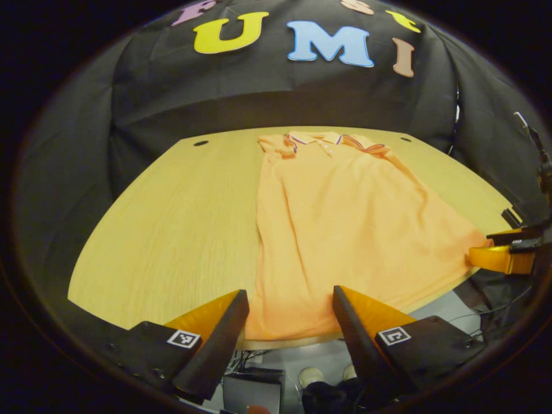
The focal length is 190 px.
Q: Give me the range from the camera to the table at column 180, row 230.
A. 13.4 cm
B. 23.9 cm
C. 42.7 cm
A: B
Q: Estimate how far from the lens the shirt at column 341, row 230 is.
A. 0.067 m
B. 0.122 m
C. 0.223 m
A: C
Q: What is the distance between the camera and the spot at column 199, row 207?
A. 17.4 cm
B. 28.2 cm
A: B
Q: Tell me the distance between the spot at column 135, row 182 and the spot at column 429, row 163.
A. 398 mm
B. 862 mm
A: B
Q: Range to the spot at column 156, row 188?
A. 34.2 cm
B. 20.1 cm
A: A
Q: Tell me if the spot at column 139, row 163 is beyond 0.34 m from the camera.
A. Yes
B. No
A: A
